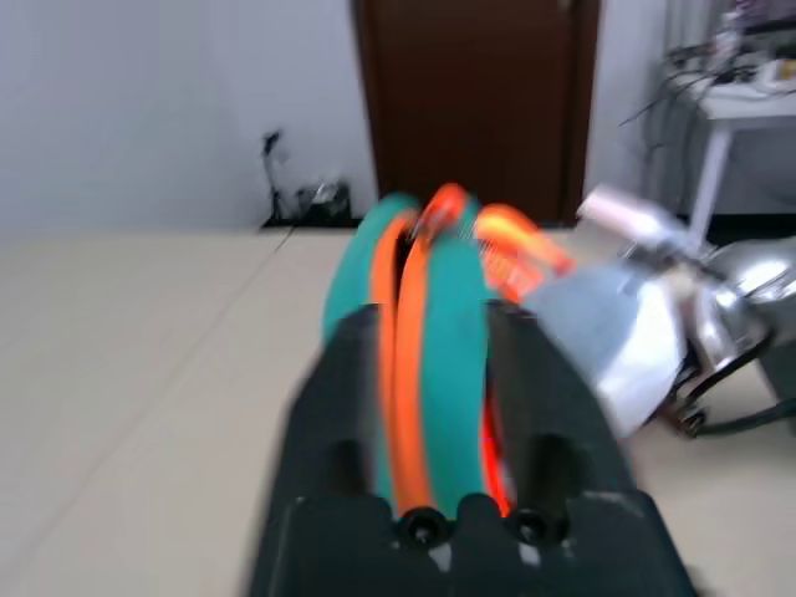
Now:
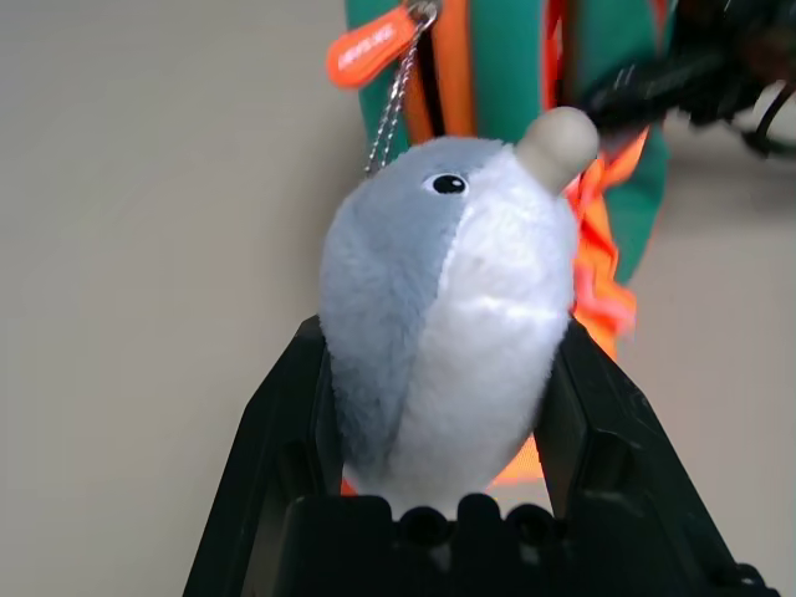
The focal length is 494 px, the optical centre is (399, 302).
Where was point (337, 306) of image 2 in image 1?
moved
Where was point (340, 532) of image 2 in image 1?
on the gripper
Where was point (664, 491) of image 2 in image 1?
on the gripper
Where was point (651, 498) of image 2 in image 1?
on the gripper
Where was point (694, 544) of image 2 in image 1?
on the gripper
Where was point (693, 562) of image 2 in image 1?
on the gripper
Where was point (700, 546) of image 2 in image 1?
on the gripper
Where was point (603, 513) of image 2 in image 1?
on the gripper
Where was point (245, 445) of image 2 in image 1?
on the gripper
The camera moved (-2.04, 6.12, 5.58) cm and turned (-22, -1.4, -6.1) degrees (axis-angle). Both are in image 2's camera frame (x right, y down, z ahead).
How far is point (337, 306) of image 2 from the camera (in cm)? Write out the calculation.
Match in image 1: it moved, so can't triangulate
Depth by eye ~ 9.7 cm
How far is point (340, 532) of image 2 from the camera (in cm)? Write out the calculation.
Match in image 1: it moves with the camera, so can't triangulate
Depth by eye ~ 6.2 cm
